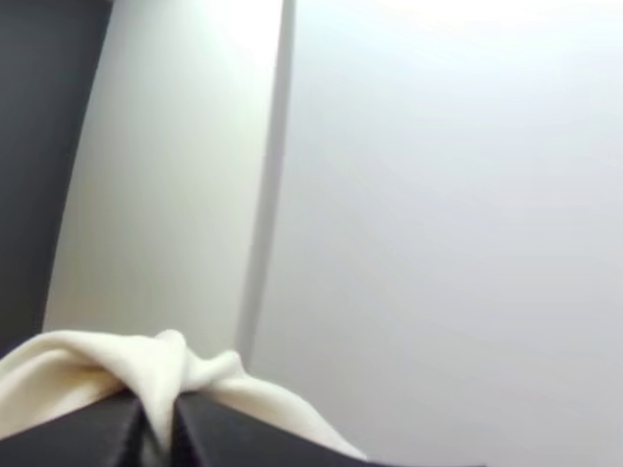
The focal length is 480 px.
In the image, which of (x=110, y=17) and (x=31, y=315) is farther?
(x=110, y=17)

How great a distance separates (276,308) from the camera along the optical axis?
70.6cm

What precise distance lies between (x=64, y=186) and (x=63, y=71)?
27.4cm

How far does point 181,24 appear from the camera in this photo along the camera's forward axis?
0.919 metres

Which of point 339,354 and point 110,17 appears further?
point 110,17

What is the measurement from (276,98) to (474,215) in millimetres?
369

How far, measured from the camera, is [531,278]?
549 millimetres

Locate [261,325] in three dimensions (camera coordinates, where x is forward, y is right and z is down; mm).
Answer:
(713, -74, 138)

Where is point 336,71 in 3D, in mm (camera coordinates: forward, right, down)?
(732, 51, -251)

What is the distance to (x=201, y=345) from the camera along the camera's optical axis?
750 mm

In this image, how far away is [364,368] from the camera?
626 mm

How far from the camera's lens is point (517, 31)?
59.9 centimetres

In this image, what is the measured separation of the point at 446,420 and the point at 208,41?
2.513 ft

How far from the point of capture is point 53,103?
3.096 ft

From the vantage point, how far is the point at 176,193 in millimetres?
839

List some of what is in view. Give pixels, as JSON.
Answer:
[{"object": "cream cloth", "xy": [7, 393]}]

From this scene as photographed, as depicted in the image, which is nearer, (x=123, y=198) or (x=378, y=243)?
(x=378, y=243)

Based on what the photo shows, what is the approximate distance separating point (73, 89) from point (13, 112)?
6.76 inches
